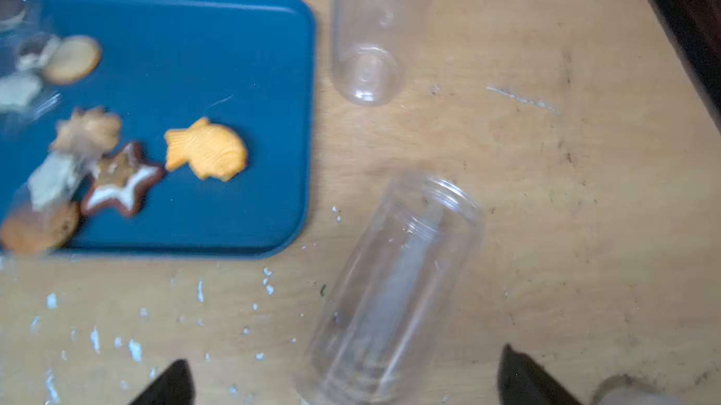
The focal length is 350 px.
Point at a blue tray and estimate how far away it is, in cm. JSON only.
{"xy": [207, 52], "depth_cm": 29.3}
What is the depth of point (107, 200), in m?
0.230
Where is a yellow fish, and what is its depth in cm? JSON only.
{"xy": [207, 145], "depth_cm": 24.4}
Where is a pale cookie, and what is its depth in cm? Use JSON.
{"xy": [75, 58], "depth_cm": 27.4}
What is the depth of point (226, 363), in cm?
20.8
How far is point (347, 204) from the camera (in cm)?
25.3
